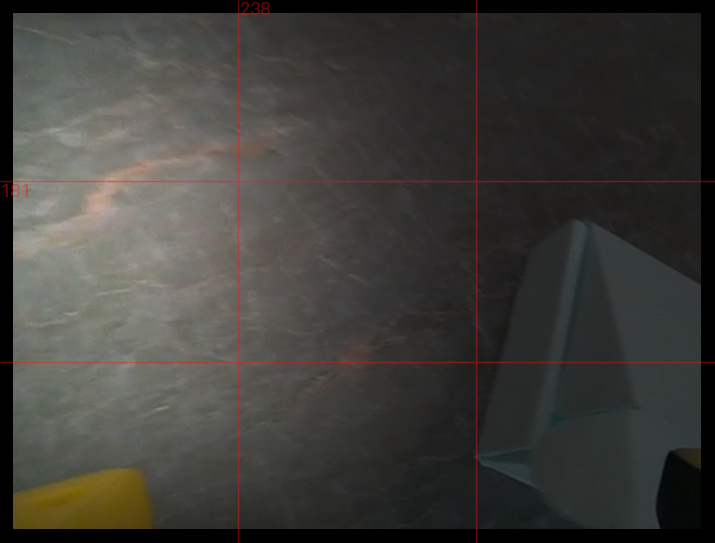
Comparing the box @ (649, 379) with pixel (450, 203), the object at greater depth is pixel (450, 203).
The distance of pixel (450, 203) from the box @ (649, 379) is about 12.1 centimetres.
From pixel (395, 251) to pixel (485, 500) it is 10.9 centimetres.
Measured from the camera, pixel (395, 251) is 26.3 centimetres away.
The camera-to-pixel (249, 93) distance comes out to 26.7 centimetres.
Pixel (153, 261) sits 22.8 centimetres from the camera.
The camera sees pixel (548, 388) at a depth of 22.1 centimetres.
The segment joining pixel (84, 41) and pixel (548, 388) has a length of 23.1 centimetres.
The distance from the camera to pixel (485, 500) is 23.7 centimetres.
